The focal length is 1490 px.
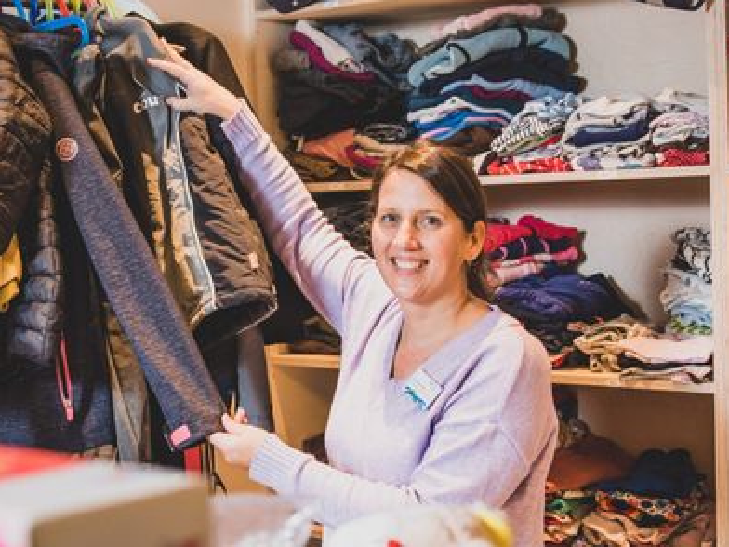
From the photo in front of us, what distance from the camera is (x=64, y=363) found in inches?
96.0

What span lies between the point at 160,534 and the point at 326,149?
3044 millimetres

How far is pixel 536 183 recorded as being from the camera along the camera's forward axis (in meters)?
3.51

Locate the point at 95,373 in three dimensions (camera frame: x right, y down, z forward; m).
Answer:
(-0.45, 0.17, 2.47)

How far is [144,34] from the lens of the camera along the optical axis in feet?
8.32

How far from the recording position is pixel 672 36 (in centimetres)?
342

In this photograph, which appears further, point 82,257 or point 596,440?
point 596,440

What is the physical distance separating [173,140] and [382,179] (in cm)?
36

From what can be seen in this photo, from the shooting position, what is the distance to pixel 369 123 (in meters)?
3.59

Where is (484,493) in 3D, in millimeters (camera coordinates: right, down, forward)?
(180, 331, 2253)

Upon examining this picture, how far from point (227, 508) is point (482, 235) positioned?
173 cm

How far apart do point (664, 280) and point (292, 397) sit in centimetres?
92

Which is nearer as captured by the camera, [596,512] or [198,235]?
[198,235]

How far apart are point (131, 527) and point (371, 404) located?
192cm

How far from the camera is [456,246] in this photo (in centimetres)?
242

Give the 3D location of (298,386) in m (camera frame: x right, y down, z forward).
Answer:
(-0.16, 0.28, 3.65)

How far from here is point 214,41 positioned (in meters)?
2.73

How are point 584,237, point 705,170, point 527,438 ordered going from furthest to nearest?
point 584,237
point 705,170
point 527,438

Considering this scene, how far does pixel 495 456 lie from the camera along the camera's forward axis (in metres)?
2.27

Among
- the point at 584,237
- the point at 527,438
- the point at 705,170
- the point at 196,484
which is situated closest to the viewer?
the point at 196,484

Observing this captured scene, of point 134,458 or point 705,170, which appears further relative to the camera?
point 705,170

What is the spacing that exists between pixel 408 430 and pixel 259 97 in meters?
1.50

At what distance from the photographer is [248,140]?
263 cm
